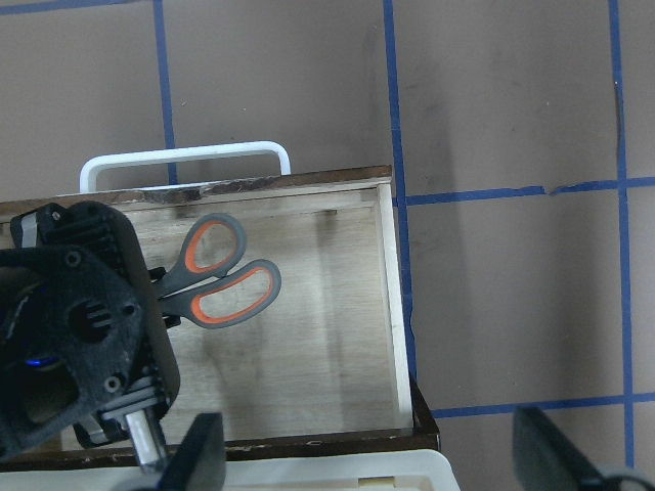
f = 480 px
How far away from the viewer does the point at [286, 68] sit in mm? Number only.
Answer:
496
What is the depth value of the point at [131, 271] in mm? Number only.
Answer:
217
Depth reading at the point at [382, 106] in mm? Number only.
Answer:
498
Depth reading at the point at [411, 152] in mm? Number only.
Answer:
502
